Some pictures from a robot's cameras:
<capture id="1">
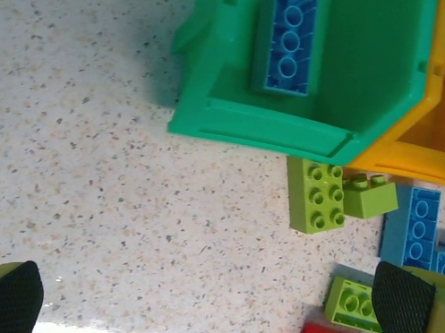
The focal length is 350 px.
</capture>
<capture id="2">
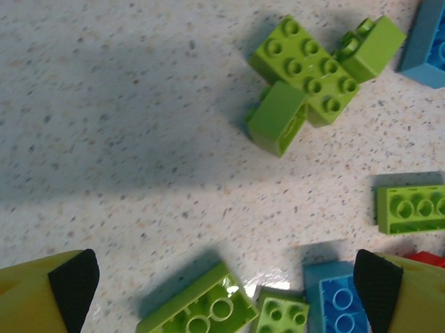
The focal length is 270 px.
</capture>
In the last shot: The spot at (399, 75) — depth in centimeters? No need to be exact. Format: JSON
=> {"answer_cm": 19}
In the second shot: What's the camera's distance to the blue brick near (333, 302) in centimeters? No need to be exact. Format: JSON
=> {"answer_cm": 16}
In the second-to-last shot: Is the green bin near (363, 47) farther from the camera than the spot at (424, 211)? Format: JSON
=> {"answer": false}
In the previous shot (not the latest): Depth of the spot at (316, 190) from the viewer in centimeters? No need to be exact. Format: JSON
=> {"answer_cm": 24}
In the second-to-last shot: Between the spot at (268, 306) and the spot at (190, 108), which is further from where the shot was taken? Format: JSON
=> {"answer": "spot at (268, 306)"}
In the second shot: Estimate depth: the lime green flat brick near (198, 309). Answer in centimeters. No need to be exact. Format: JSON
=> {"answer_cm": 15}
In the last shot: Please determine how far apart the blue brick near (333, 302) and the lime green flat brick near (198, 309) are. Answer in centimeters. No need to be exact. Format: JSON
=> {"answer_cm": 8}
